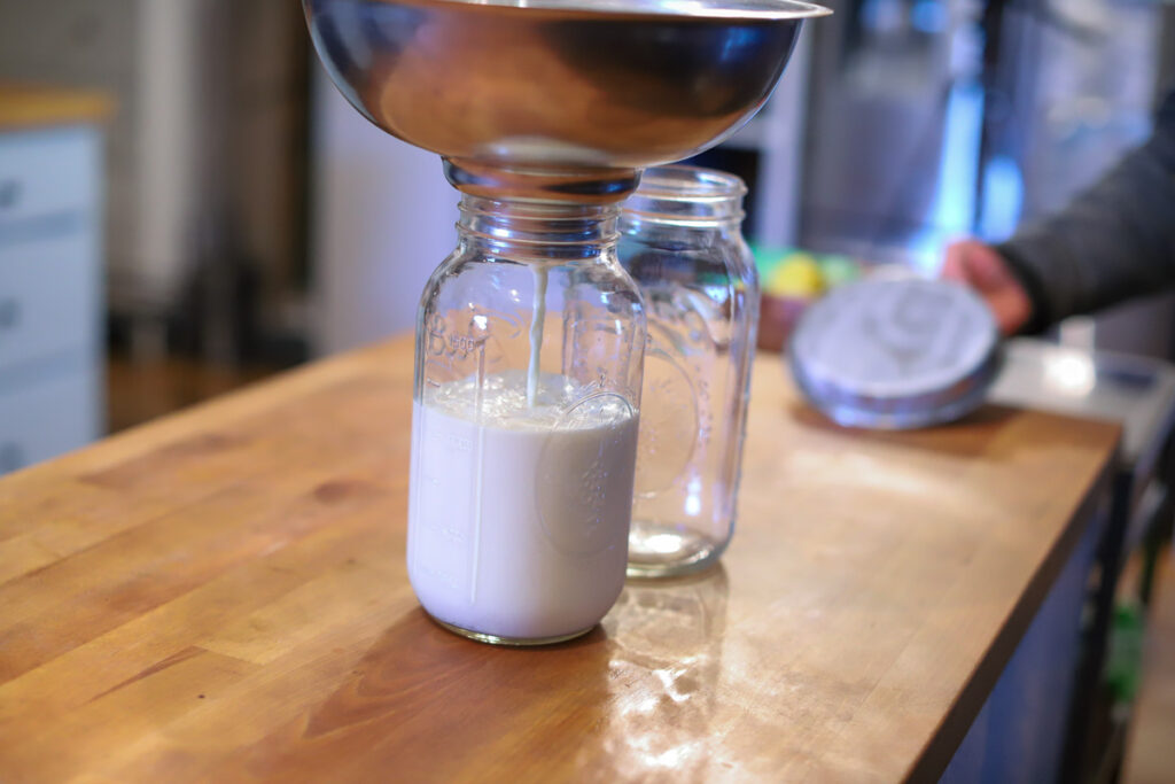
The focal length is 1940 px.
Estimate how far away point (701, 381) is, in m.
1.109
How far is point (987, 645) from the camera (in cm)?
103.2
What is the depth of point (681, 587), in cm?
107.8
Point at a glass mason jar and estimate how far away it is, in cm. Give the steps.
Position in the image: (524, 424)
Edges: (510, 642), (538, 201)
Span in pixels = √((538 - 510)² + (642 - 201)²) = 442 px
Physical span ≈ 22.5 cm
Depth = focal length · physical span / span in pixels = 1940 · 22.5 / 442 = 98.8 cm
